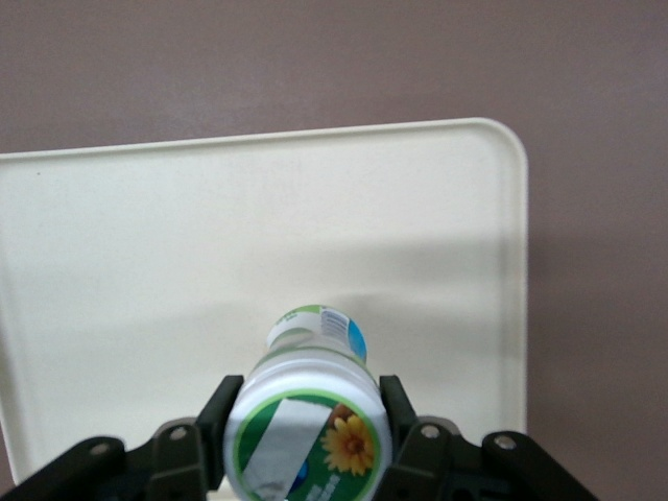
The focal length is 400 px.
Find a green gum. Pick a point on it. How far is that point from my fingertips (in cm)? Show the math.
Where the fingertips would meet: pixel (313, 389), depth ~ 15.5 cm
Green gum: pixel (308, 412), depth ~ 12.0 cm
Ahead = object depth - fingertip depth = 12.0 - 15.5 = -3.5 cm
Right of the fingertips ~ 0.1 cm
Down from the fingertips ~ -0.5 cm
Straight-line distance = sqrt(ahead**2 + right**2 + down**2) = sqrt((-3.5)**2 + 0.1**2 + (-0.5)**2) = 3.5 cm
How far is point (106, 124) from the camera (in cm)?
27.1
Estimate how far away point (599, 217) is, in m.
0.280
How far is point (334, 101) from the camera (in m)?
0.268
